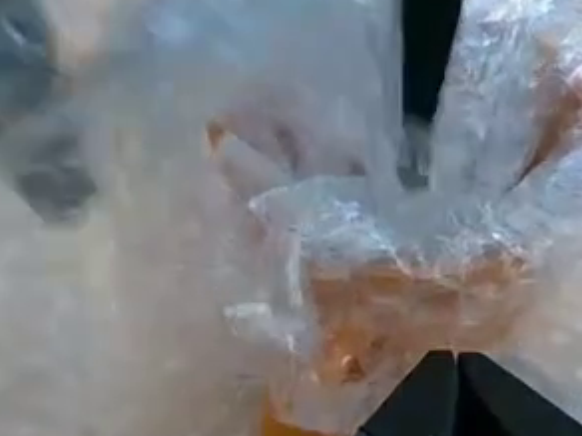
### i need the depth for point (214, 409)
20.2cm

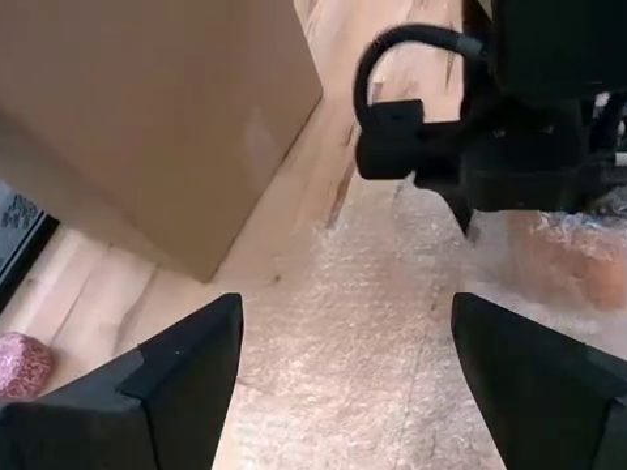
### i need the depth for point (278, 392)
33.5cm

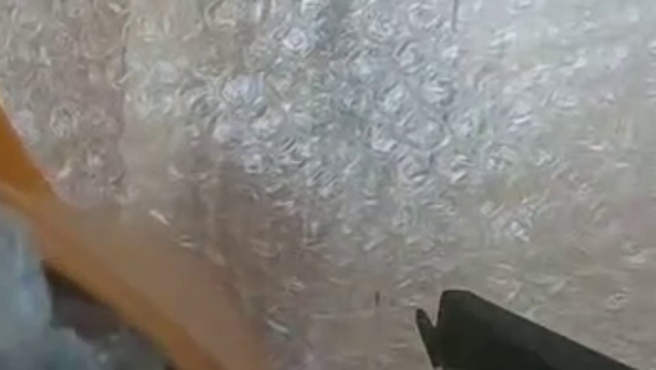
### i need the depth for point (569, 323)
15.8cm

